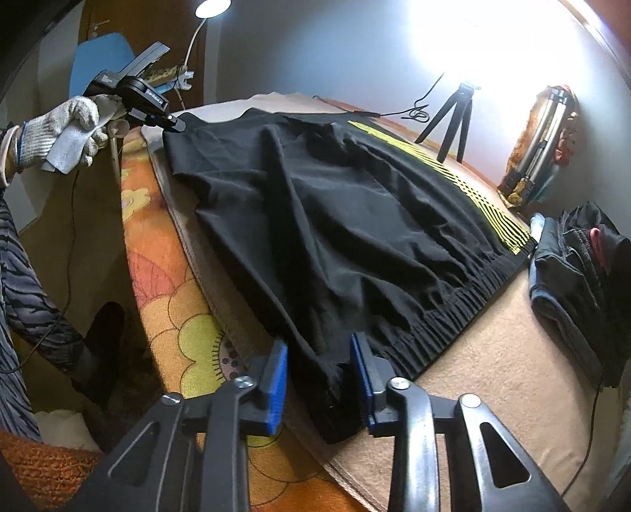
Depth-wise, the spot at (342,269) or the pants near (355,221): which comes first?

the spot at (342,269)

How far does the small tripod near (454,118) lie from the point of view of this shot in centimeters?

about 33.1 centimetres

Estimate the distance from the camera to the orange flowered mattress near (178,315). Measure in centimeters.

about 13.2 centimetres

Which object lies further away from the lens, the spot at (378,314) or the spot at (176,132)?

the spot at (176,132)

Distance from camera to the spot at (159,153): does it exceed 60 centimetres?

no

